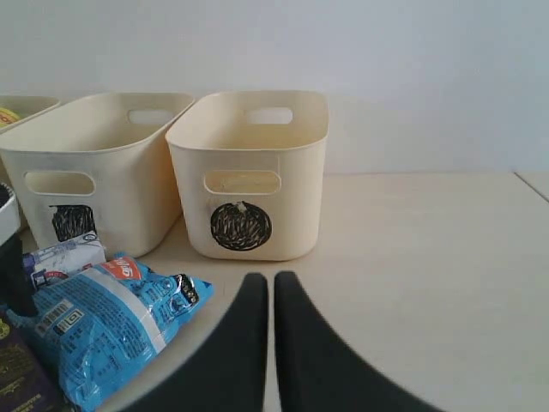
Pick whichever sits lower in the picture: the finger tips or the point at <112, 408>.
the point at <112, 408>
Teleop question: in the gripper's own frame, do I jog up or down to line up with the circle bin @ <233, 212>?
down
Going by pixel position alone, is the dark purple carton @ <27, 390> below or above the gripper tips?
below
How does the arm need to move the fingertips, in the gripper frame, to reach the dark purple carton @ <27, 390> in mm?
left: 170, then down: 166, then forward: 131
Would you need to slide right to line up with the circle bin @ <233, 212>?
nope
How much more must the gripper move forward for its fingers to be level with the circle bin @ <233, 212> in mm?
314
